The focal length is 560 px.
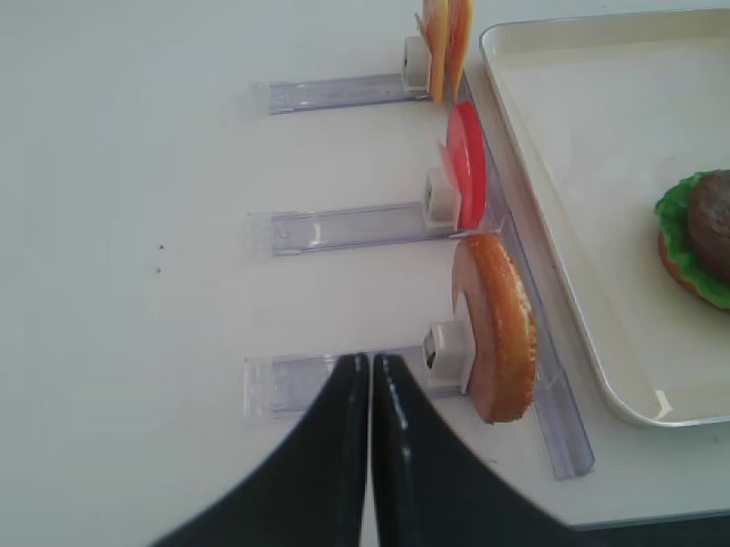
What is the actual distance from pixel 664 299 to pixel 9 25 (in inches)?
25.04

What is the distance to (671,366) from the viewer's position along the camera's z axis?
33.3cm

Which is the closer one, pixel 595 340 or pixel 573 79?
pixel 595 340

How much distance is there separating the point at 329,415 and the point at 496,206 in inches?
13.11

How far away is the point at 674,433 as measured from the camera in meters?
0.310

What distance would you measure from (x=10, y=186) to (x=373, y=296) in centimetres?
29.5

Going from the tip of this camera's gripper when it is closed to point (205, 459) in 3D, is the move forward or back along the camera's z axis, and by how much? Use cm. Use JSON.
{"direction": "forward", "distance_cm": 18.6}

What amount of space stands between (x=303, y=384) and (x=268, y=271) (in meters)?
0.086

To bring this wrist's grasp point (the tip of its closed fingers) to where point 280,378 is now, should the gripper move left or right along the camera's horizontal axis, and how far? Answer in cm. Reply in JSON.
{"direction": "left", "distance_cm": 5.3}

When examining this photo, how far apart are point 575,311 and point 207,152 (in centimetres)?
30.0

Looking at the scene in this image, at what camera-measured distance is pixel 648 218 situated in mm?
398

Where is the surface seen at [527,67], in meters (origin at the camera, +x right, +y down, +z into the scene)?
(0.143, -0.162, 0.500)

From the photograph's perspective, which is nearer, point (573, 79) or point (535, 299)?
point (535, 299)

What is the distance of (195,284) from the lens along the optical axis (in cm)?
37.4

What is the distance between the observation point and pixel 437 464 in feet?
0.248

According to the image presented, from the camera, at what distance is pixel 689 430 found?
12.23 inches

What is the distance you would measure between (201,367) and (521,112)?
321 millimetres

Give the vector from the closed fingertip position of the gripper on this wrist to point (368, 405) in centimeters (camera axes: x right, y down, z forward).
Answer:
(-0.1, 0.0, -2.0)

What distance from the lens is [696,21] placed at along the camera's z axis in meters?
0.504

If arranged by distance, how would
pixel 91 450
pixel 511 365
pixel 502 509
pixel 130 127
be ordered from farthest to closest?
1. pixel 130 127
2. pixel 91 450
3. pixel 511 365
4. pixel 502 509

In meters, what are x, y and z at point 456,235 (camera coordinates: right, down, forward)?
(0.063, -0.010, 0.390)

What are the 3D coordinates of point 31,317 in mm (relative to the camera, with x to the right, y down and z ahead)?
(-216, 44, 363)

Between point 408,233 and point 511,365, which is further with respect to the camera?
point 408,233

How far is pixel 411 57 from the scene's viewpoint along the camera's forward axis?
1.504ft

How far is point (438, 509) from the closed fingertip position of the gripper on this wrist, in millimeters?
57

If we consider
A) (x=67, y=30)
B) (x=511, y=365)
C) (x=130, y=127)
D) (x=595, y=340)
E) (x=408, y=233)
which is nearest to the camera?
(x=511, y=365)

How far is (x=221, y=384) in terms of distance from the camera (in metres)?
0.332
